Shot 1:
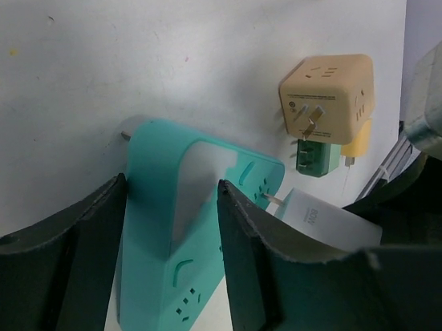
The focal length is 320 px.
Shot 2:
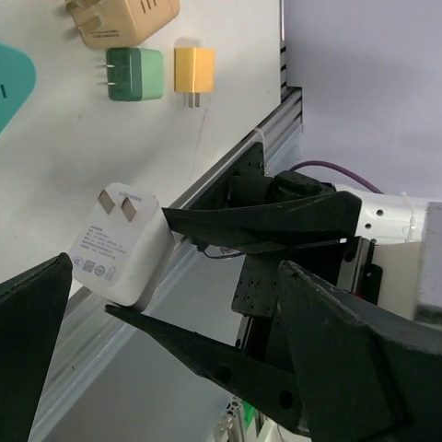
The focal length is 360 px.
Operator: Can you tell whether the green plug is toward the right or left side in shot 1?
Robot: right
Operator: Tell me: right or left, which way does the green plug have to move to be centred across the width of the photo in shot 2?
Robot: right
